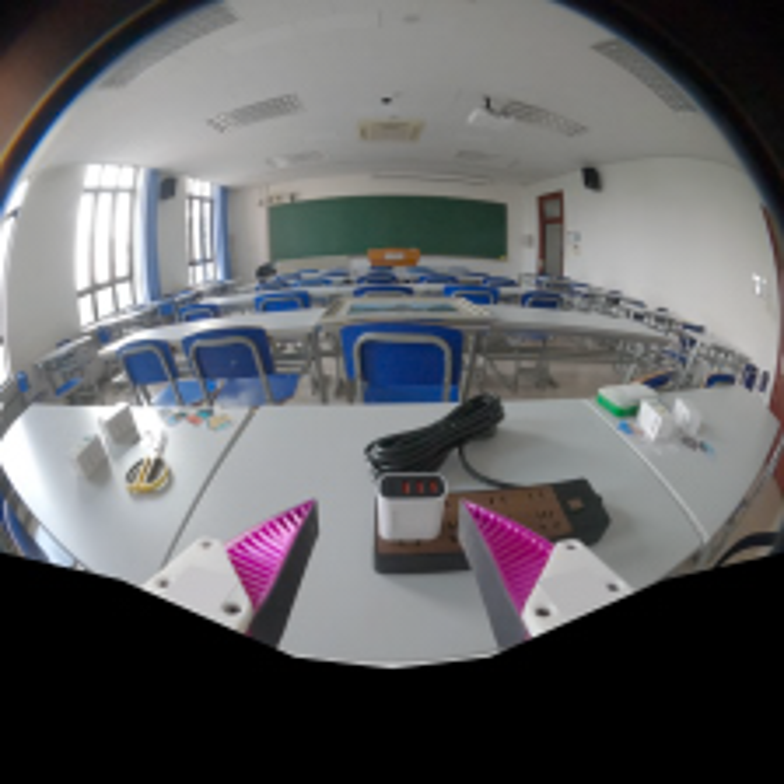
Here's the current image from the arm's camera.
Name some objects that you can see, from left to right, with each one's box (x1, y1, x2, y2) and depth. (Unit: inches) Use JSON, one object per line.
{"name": "blue chair", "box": [119, 340, 206, 406], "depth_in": 38.4}
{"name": "blue chair", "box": [182, 326, 298, 406], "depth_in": 39.9}
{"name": "blue chair", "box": [256, 290, 312, 312], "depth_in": 72.5}
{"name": "green chalkboard", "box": [270, 196, 508, 259], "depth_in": 240.3}
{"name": "blue chair", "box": [340, 322, 462, 402], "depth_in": 37.7}
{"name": "coiled black cable", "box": [364, 396, 511, 486], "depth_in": 13.1}
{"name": "wooden podium", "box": [368, 248, 420, 266], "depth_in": 203.7}
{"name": "brown power strip", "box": [374, 480, 602, 574], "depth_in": 9.4}
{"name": "white charger", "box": [378, 472, 448, 542], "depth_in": 8.3}
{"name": "blue chair", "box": [444, 284, 500, 304], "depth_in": 71.9}
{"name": "black wall speaker", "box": [581, 168, 602, 192], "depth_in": 129.0}

